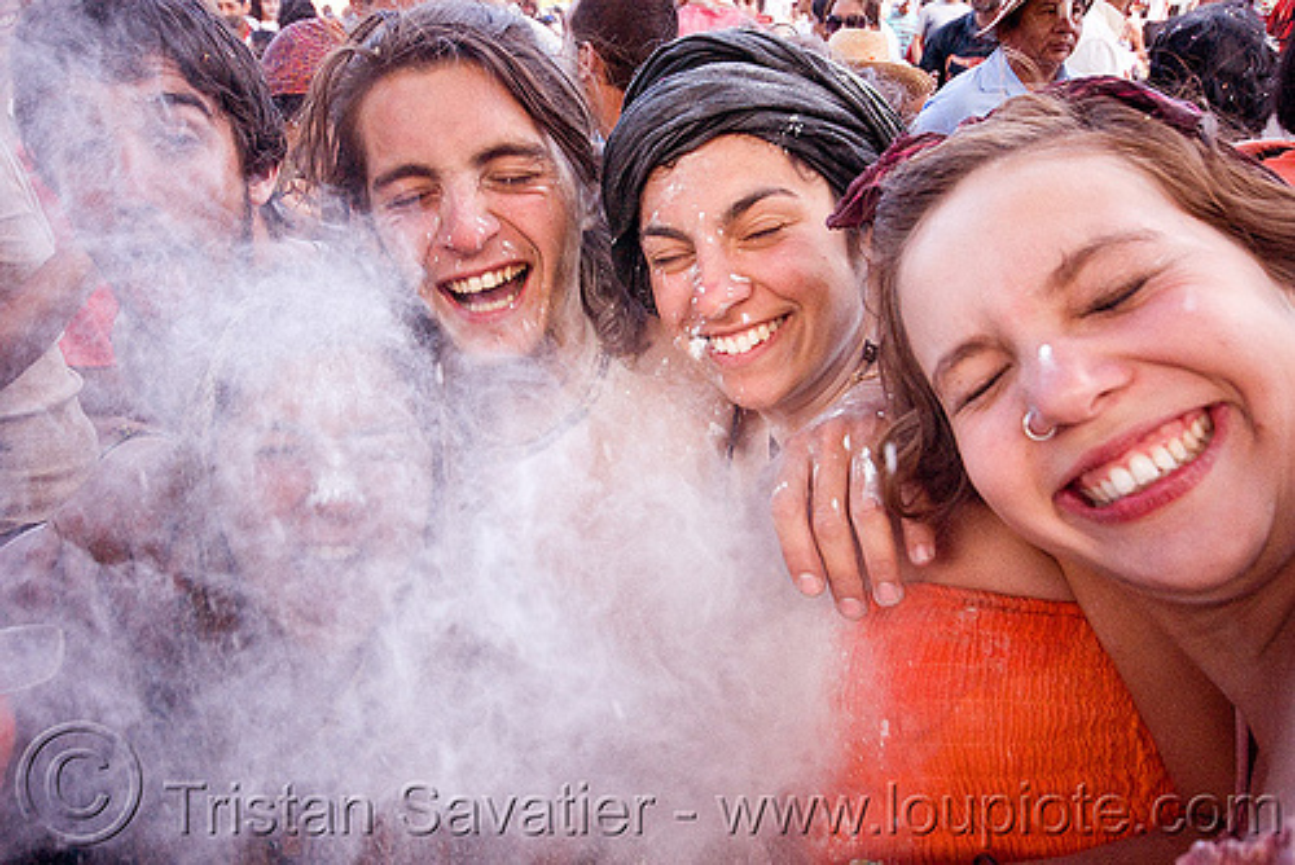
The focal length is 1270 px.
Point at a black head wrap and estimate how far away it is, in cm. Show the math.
Location: (734, 107)
Edge pixels: (604, 167), (858, 78)
Apparent size = sqrt((858 - 604)^2 + (167 - 78)^2) = 269 px
Real size ≈ 20.0 cm
Depth = focal length * real size / apparent size = 1270 * 20.0 / 269 = 94.4 cm
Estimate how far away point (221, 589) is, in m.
0.82
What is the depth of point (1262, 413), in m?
0.64
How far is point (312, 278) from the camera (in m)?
0.95
